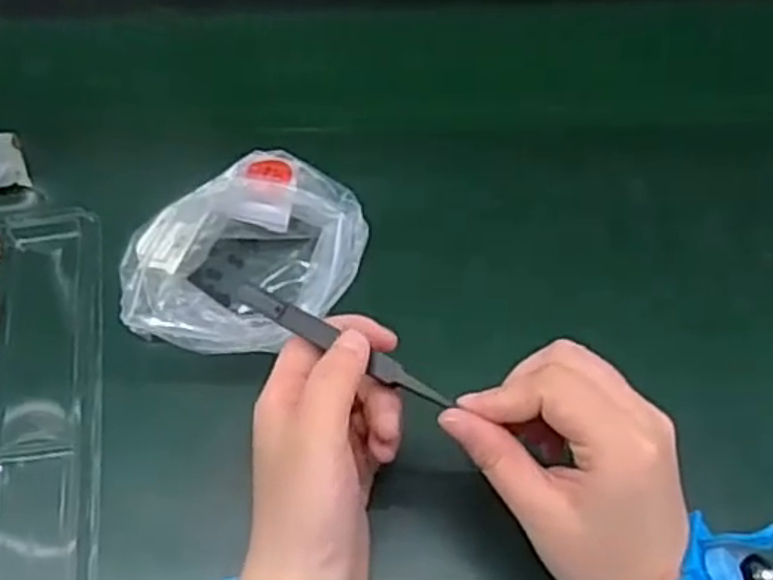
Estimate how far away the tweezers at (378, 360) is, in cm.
33.7
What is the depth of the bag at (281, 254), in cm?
42.7
